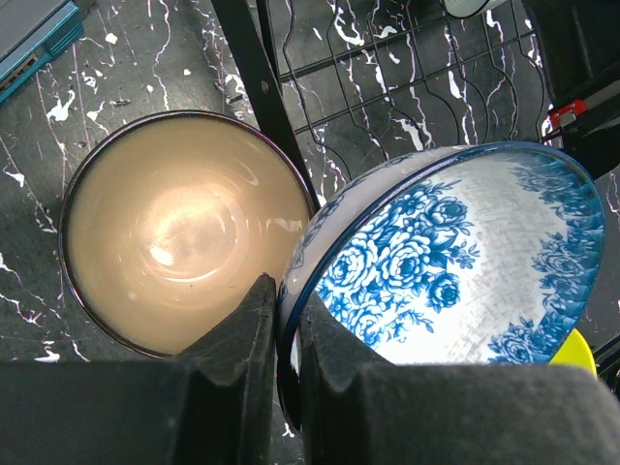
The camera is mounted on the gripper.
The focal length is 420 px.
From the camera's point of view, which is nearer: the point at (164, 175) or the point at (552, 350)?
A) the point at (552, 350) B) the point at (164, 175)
A) the point at (552, 350)
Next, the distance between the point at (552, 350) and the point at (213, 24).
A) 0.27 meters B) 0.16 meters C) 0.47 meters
A) 0.27 meters
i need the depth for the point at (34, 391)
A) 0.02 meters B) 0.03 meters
B) 0.03 meters
